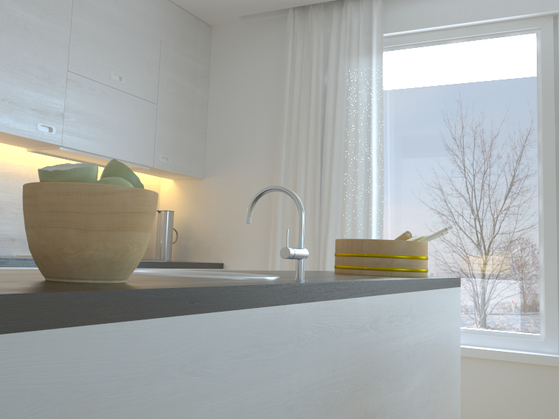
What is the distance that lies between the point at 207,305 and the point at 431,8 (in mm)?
3466

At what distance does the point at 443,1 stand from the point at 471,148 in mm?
929

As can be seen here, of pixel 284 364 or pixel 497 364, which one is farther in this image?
pixel 497 364

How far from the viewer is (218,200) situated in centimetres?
453

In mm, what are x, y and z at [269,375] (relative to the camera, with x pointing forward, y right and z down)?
(1155, -18, 298)

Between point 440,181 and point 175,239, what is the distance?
6.36ft

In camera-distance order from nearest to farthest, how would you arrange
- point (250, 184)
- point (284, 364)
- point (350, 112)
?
point (284, 364) → point (350, 112) → point (250, 184)

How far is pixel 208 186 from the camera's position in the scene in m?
4.57

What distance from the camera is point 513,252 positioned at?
12.2ft

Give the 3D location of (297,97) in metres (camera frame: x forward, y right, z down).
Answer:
(4.26, 0.12, -0.76)

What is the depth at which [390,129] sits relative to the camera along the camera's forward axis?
4101mm

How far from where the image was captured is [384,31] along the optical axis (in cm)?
408

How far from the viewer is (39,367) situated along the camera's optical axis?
26.5 inches

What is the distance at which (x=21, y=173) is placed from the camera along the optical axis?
141 inches

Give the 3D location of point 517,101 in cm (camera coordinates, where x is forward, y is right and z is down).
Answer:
(378, 140, -64)

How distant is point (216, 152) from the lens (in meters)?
4.56

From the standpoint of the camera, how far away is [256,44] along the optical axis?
177 inches

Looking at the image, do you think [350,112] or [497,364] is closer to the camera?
[497,364]

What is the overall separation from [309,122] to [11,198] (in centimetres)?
190

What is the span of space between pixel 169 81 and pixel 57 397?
12.2 ft

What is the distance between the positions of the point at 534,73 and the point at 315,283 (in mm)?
2945

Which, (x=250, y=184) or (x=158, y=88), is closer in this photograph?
(x=158, y=88)

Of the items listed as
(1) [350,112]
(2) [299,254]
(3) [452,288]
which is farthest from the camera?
(1) [350,112]
